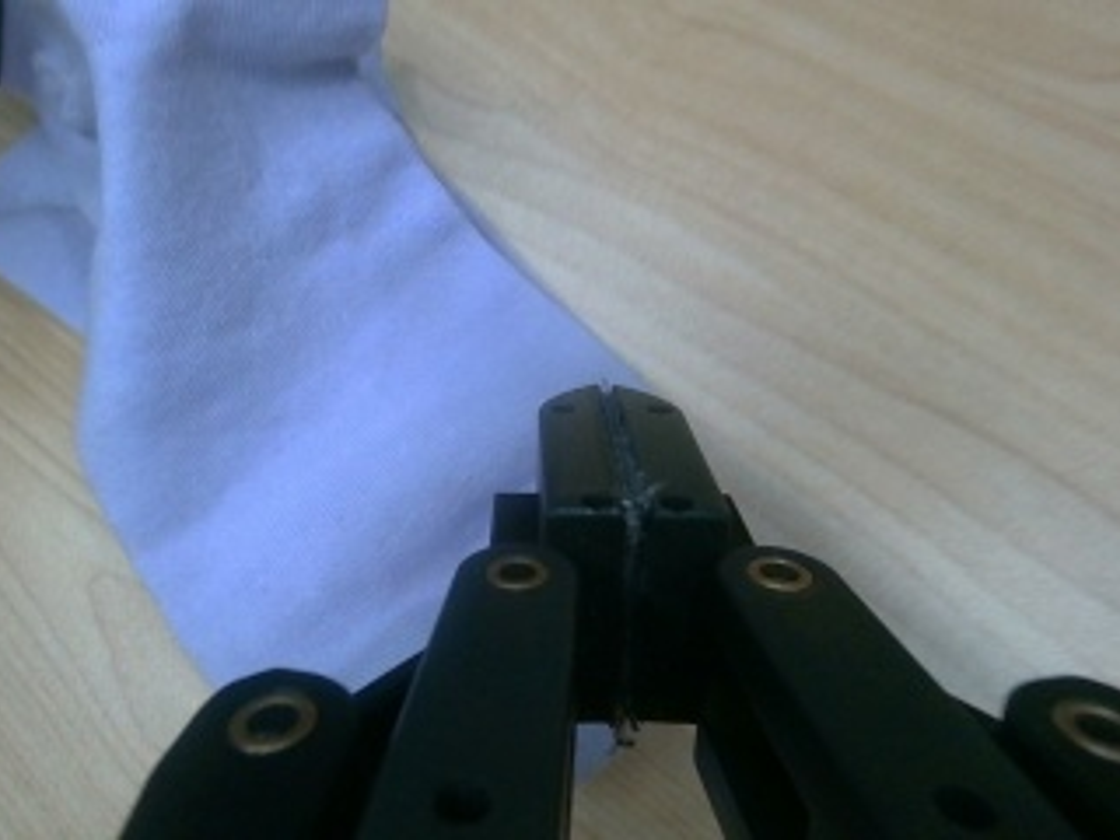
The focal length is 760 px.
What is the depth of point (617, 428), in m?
0.095
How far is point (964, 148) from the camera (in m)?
0.164
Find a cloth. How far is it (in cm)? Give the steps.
Position in the image: (330, 355)
Endpoints: (82, 415), (433, 177)
Size in pixels = sqrt((433 - 82)**2 + (415 - 177)**2) = 424 px
True size ~ 8.5 cm
Depth = focal length * true size / size in pixels = 760 * 8.5 / 424 = 15.2 cm
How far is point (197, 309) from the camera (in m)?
0.148
